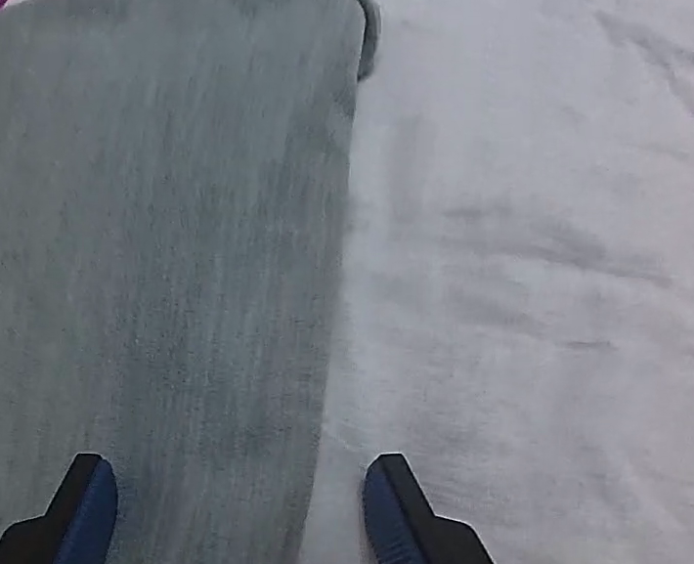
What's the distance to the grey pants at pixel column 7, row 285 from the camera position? 12.2cm from the camera.
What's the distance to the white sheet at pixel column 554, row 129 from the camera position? 14.7cm from the camera.
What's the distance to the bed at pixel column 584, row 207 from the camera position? 13.3cm from the camera.
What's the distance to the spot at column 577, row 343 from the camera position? 12.3cm from the camera.
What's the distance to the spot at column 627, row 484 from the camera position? 10.7cm from the camera.
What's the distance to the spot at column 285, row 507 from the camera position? 10.7cm from the camera.
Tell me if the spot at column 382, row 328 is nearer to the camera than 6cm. nope
